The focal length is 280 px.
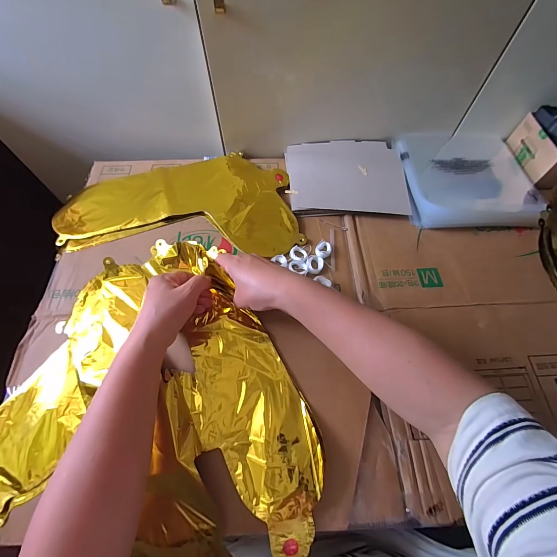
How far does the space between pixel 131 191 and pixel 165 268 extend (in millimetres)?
189

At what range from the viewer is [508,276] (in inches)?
17.76

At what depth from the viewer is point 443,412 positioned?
24.0cm

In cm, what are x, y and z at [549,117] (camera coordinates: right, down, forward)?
(48.7, -29.0, 51.2)

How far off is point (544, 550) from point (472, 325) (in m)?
0.29

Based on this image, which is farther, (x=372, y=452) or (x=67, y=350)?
(x=67, y=350)

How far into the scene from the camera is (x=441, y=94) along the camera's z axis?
511 millimetres

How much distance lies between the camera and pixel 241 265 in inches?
13.63

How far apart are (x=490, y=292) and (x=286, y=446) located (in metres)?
0.38

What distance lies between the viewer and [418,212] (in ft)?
1.64

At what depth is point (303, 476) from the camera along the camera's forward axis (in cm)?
31.5

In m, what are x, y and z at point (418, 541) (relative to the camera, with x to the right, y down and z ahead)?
(0.193, 0.364, 0.394)

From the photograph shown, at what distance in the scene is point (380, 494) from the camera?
0.33 metres

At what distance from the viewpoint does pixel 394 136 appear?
1.887ft

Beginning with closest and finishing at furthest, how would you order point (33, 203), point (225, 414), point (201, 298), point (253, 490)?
point (253, 490) → point (225, 414) → point (201, 298) → point (33, 203)

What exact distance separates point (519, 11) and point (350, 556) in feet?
2.58

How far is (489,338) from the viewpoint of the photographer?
0.41m

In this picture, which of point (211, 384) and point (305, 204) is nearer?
point (211, 384)

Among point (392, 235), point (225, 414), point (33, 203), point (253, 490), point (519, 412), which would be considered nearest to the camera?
point (519, 412)

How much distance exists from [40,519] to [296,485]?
22.8cm

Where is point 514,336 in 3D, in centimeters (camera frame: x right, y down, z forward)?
(33.8, 8.3, 40.8)

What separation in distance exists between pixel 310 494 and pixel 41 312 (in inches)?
17.40

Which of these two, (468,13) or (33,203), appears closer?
(468,13)
